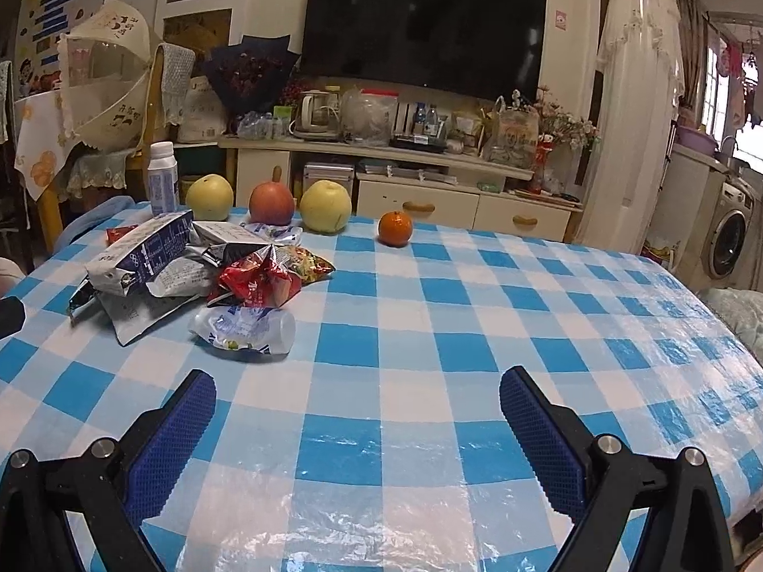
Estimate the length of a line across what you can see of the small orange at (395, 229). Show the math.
Real size: about 5.3 cm
Endpoints: (395, 211), (395, 246)
Apparent size = 246 - 211 = 35 px
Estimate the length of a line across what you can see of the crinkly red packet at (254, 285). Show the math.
Real size: about 5.5 cm
Endpoints: (239, 298), (283, 263)
Apparent size = sqrt((283 - 239)^2 + (298 - 263)^2) = 56 px
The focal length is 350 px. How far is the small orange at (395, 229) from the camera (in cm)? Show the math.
Distance = focal length * real size / apparent size = 350 * 5.3 / 35 = 53.0 cm
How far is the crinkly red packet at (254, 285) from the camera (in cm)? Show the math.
Distance = focal length * real size / apparent size = 350 * 5.5 / 56 = 34.4 cm
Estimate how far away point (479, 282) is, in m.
0.449
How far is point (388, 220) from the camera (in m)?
0.516
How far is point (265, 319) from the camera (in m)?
0.291
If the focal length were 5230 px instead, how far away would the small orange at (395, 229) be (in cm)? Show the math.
Distance = focal length * real size / apparent size = 5230 * 5.3 / 35 = 792.0 cm
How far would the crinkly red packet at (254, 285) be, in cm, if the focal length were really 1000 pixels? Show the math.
Distance = focal length * real size / apparent size = 1000 * 5.5 / 56 = 98.2 cm
